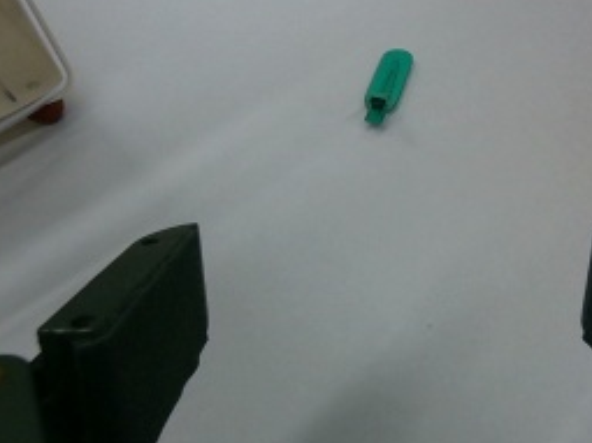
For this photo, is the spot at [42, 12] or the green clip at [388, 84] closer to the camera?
The green clip at [388, 84], by the look of it.

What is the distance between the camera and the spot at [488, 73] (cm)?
Its depth is about 23.1 cm.

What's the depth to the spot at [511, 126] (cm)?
Estimated at 20.8 cm.

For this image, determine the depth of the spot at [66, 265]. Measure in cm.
It's roughly 19.1 cm from the lens.

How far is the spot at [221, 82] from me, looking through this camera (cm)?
24.7 cm.

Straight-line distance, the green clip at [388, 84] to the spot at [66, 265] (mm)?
About 148 mm apart.

